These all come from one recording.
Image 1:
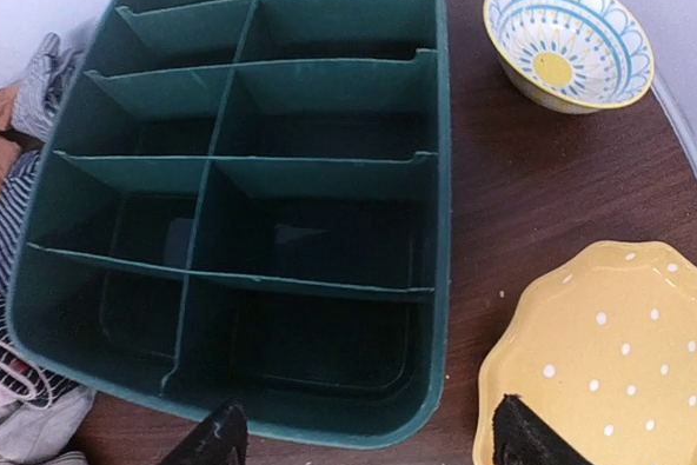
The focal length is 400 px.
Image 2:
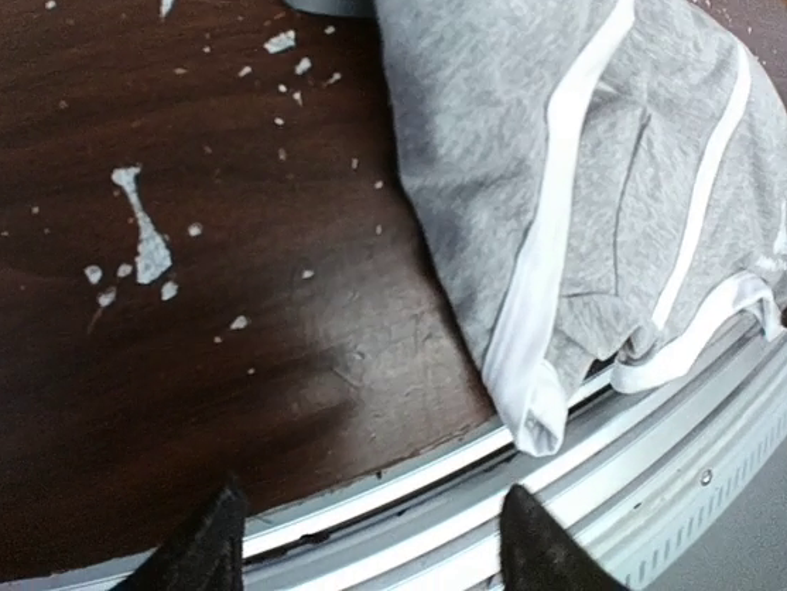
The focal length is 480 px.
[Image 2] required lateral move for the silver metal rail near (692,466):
right
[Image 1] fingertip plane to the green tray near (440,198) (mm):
82
